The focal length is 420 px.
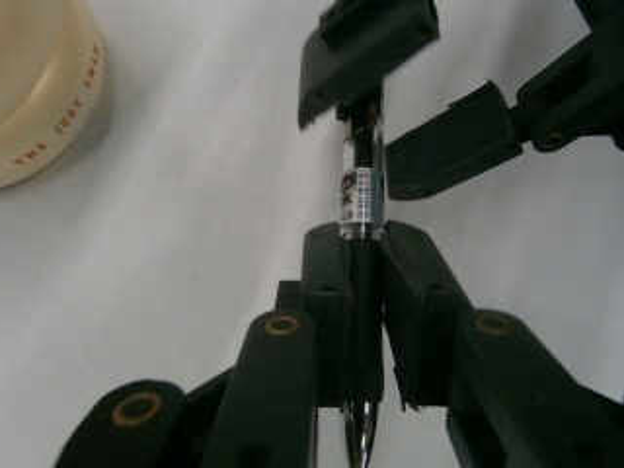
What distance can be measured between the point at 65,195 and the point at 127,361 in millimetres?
70

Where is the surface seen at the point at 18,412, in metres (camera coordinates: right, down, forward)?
(-0.106, 0.064, 0.152)

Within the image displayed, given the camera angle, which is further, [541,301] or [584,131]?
[541,301]

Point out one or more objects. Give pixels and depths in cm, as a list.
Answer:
- black pen (359, 195): 9.2 cm

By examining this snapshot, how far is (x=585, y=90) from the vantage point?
0.103 m

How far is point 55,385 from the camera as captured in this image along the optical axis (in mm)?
155

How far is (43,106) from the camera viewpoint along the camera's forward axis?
0.464 feet

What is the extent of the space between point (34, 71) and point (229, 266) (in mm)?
90

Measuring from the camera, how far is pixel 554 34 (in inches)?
7.71

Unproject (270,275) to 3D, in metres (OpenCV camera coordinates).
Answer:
(-0.016, 0.017, 0.167)

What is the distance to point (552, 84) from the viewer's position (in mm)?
112

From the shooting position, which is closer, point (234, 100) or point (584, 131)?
point (584, 131)

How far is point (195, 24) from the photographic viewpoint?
0.609 feet

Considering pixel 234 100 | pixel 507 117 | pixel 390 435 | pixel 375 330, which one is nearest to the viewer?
pixel 375 330

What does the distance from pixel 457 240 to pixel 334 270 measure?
0.348ft

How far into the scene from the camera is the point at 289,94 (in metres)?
0.181

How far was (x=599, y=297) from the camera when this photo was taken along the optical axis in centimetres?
17.3

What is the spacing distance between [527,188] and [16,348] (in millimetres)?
213
